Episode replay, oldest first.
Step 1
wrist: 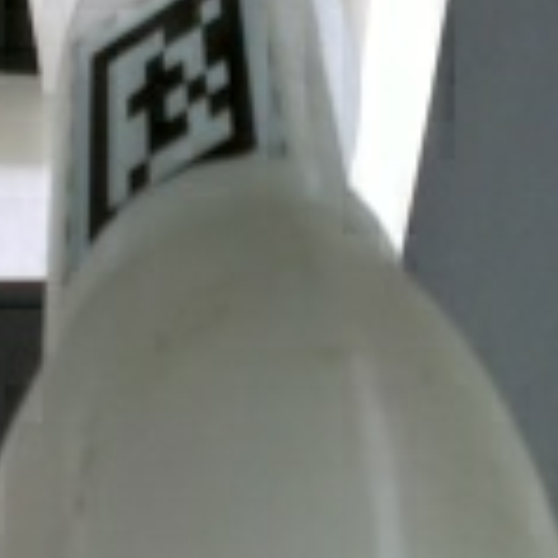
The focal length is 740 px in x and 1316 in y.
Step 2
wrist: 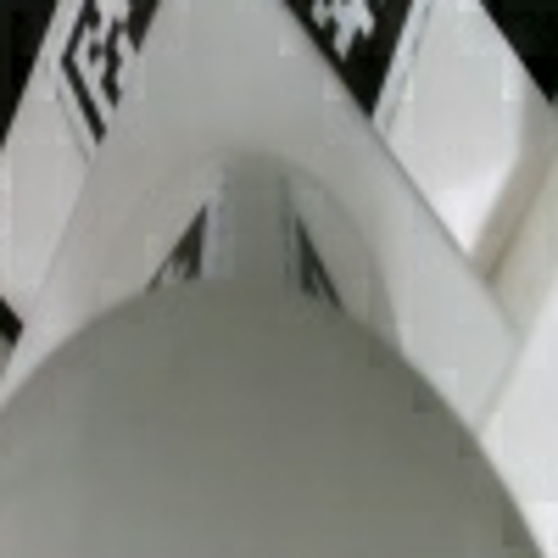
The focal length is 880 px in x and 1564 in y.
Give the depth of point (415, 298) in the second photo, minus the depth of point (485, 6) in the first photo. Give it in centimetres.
-10.5 centimeters
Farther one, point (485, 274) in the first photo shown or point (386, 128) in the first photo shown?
point (485, 274) in the first photo shown
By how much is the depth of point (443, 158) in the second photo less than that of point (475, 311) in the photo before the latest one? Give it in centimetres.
10.2 centimeters
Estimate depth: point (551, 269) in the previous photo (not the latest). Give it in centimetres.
27.6 centimeters
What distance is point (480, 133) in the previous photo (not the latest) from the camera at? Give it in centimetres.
25.0 centimeters
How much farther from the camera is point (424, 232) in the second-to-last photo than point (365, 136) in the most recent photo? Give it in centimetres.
13.2 centimeters
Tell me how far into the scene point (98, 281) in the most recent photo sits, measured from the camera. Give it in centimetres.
12.2 centimeters
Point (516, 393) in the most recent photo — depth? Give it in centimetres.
16.7 centimeters
